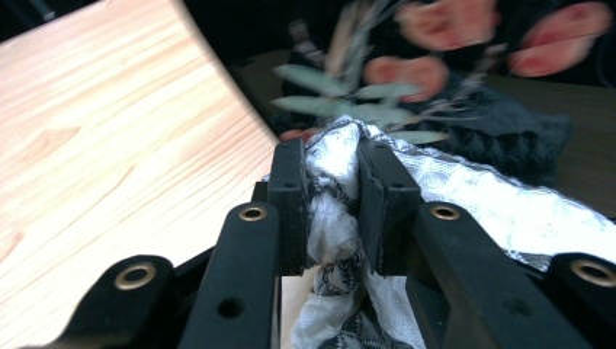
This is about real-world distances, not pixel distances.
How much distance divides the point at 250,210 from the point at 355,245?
0.034 metres

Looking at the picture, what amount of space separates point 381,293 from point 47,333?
0.144 meters

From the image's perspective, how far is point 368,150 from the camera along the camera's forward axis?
0.096m

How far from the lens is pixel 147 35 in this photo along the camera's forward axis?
10.47 inches

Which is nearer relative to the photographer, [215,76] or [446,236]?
[446,236]

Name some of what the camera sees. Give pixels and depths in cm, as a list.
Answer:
- cloth (330, 240): 9.0 cm

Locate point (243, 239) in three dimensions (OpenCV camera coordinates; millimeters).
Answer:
(-13, 13, 64)

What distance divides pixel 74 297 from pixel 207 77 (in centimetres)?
15.1

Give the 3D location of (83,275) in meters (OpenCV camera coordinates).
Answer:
(-0.105, 0.047, 0.147)

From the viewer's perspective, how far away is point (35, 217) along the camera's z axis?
0.171 meters

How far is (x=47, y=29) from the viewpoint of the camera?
298 mm

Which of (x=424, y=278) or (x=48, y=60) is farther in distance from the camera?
(x=48, y=60)

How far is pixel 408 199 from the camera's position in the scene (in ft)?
0.245

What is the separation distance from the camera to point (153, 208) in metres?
0.163

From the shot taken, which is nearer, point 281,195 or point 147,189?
point 281,195

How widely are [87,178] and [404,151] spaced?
6.99 inches

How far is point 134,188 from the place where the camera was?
0.172m

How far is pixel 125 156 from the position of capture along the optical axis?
18.7cm
